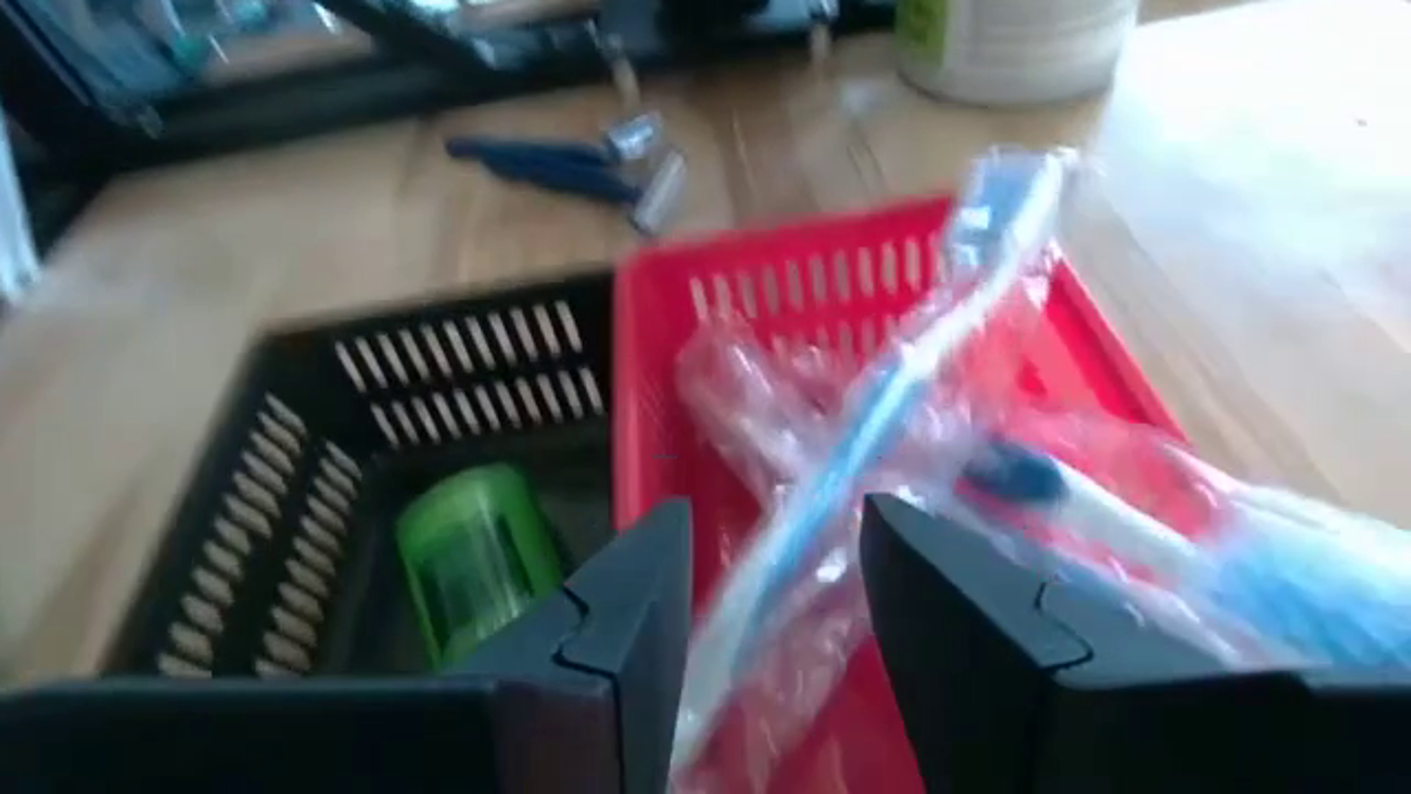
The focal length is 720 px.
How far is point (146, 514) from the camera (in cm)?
24.1
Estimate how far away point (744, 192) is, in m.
0.316
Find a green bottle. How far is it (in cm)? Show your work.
Position in the image: (470, 550)
Endpoints: (409, 590), (547, 521)
Apparent size = √((547 - 409)² + (590 - 521)²) = 154 px
Actual size ≈ 3.8 cm
Distance from the camera = focal length · actual size / apparent size = 720 · 3.8 / 154 = 17.8 cm
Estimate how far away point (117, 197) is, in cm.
40.0
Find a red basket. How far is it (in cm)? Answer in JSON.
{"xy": [770, 279], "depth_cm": 20.9}
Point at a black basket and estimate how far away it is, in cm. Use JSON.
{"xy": [378, 398], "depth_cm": 22.3}
